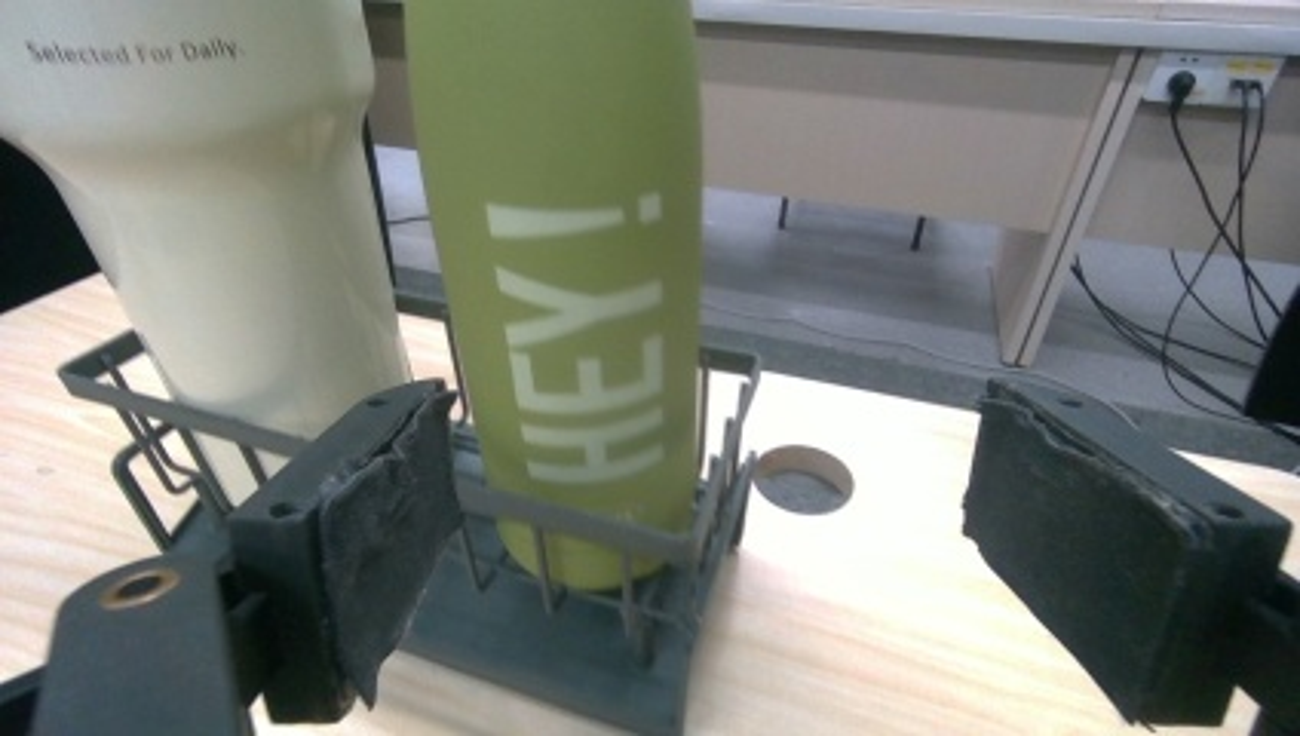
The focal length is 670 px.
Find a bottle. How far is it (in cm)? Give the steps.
Position in the image: (574, 289)
Endpoints: (439, 266), (700, 266)
Apparent size = 700 - 439 = 261 px
Physical size: about 6.5 cm
Distance = focal length * physical size / apparent size = 670 * 6.5 / 261 = 16.7 cm
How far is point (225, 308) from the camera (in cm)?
19.5
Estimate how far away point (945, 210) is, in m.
1.411
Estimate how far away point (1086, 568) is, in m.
0.074
